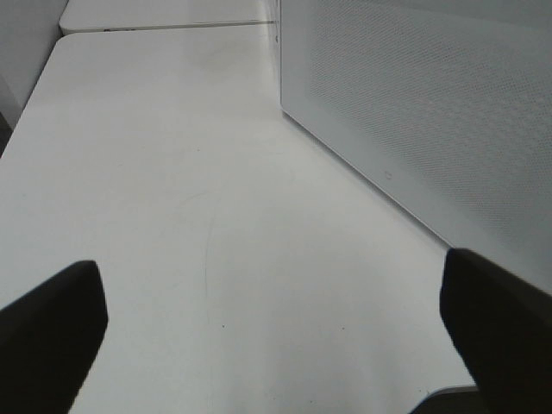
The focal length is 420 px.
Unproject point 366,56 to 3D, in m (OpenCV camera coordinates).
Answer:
(0.081, -0.116, 0.376)

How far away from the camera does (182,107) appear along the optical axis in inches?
22.39

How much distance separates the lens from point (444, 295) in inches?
4.78

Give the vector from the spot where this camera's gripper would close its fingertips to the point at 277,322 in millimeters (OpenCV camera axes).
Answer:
(3, 85, 250)

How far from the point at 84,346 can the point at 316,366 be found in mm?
271

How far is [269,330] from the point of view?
36.6 centimetres

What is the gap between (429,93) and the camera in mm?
334

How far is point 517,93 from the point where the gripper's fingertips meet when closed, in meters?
0.234

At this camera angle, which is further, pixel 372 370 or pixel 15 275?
pixel 15 275

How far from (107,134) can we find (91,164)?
51 mm

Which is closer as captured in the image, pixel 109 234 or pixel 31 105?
pixel 109 234

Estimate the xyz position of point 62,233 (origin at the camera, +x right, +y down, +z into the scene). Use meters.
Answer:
(-0.217, 0.046, 0.439)

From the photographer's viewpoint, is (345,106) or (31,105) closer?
(345,106)

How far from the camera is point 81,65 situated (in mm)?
640

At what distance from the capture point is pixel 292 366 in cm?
34.6

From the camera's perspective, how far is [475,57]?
0.940ft

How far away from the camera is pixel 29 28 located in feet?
2.003

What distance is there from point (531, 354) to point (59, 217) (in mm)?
459

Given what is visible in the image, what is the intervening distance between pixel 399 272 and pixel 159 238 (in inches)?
9.31

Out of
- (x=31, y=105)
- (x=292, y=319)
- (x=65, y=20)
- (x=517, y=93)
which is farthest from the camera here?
(x=65, y=20)

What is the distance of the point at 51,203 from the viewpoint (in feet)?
1.527

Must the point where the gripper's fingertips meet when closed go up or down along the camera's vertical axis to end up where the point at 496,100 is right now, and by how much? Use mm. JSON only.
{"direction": "up", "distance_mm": 90}

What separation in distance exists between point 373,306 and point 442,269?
0.078 m

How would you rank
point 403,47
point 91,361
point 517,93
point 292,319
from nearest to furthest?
1. point 91,361
2. point 517,93
3. point 403,47
4. point 292,319

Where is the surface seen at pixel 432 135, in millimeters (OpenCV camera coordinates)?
(129, -43, 348)

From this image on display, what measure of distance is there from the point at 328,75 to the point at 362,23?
0.080 metres

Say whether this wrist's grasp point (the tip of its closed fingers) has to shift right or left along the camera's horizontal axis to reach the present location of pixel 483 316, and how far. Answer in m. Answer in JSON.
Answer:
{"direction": "right", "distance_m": 0.050}
